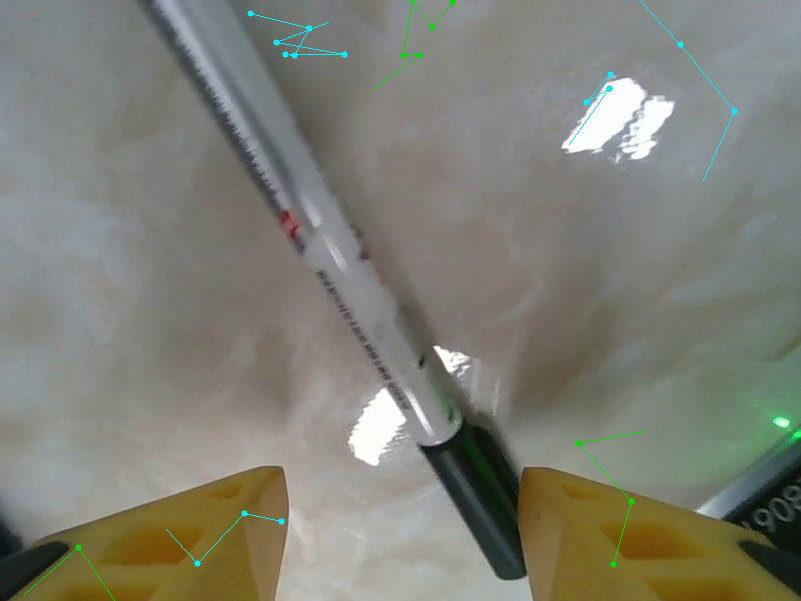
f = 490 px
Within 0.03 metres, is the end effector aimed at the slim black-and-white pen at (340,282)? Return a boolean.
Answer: false
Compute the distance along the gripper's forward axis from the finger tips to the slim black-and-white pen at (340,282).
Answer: 0.008 metres
